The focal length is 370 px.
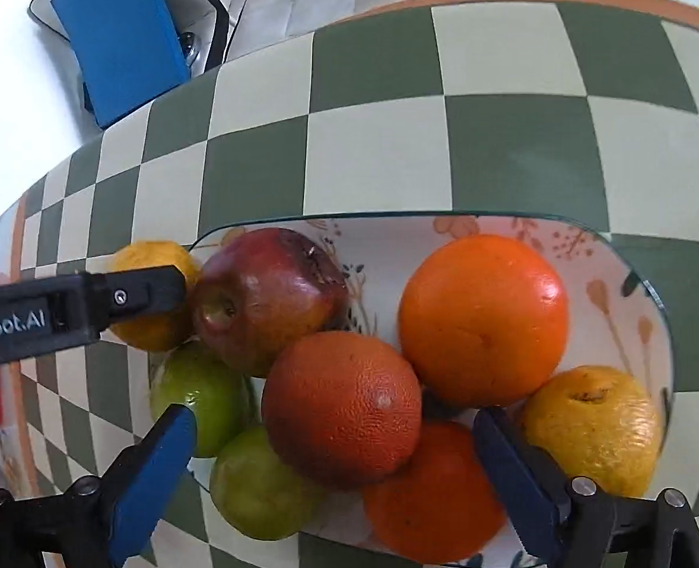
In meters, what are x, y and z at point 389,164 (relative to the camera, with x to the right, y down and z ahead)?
(0.021, -0.062, 0.181)

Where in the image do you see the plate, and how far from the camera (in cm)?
(626, 266), 11.3 cm

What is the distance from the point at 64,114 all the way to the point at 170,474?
106.4 cm

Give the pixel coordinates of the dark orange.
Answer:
(341, 409)

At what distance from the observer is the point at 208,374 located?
15.9 cm

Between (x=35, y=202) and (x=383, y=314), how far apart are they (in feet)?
1.639

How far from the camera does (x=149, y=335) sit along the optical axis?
14.7 cm

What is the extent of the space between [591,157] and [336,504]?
0.705 ft

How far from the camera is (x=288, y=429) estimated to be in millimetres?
99

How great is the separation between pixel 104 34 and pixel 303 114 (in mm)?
789

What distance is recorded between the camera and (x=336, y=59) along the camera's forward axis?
0.196 m

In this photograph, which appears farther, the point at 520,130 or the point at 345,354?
the point at 520,130

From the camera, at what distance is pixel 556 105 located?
0.150m

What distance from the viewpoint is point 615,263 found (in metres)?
0.116

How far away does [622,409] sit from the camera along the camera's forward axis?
0.280 ft

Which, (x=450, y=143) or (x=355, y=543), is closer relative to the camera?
(x=355, y=543)

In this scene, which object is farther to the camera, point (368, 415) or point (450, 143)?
point (450, 143)

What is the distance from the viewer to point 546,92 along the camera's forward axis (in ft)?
0.499

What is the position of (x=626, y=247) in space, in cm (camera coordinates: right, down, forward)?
(13.1, -1.9, 13.6)
